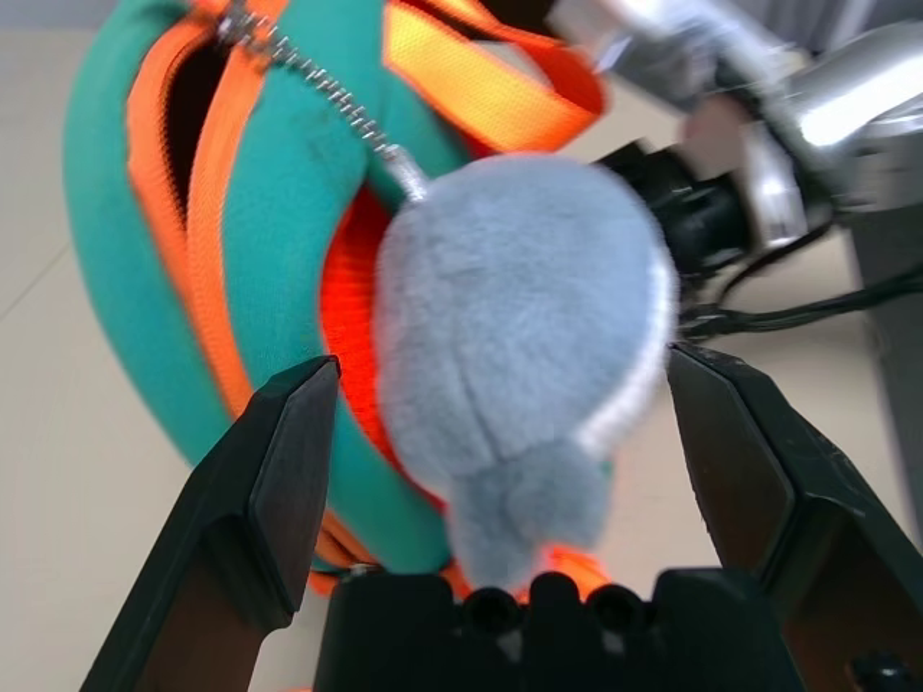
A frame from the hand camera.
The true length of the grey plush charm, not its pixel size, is 9.2 centimetres.
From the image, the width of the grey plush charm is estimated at 5.9 centimetres.
